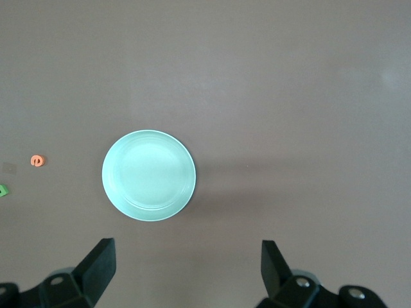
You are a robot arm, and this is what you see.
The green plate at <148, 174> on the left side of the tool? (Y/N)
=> Y
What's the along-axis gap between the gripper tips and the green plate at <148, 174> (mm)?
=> About 383 mm, forward only.
